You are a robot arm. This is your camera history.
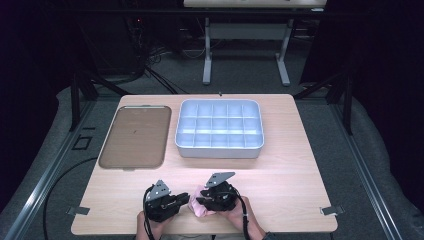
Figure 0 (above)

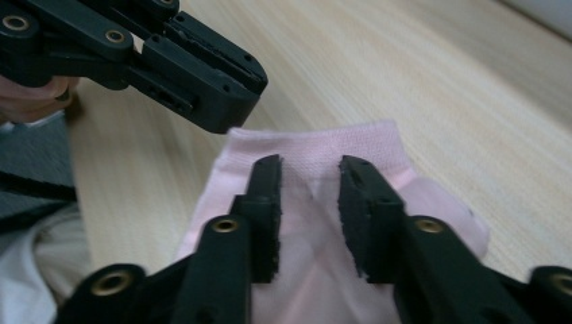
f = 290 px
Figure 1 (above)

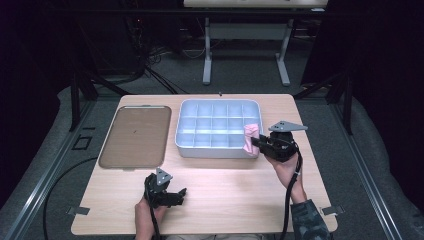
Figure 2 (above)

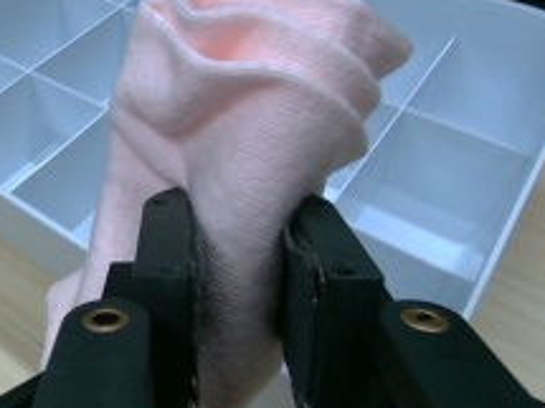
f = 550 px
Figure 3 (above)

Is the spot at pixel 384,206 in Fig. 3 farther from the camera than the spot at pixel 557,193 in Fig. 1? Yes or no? Yes.
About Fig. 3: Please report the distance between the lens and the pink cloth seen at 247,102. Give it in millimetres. 86
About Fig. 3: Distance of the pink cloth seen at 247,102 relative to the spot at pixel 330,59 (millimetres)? 14
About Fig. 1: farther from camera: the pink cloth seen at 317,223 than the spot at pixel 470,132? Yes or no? No.
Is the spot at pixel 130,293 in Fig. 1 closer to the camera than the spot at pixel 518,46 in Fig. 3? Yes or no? Yes.
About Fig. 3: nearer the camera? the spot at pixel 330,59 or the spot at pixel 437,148 spot at pixel 330,59
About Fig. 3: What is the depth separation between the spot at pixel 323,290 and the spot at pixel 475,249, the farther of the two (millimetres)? 216
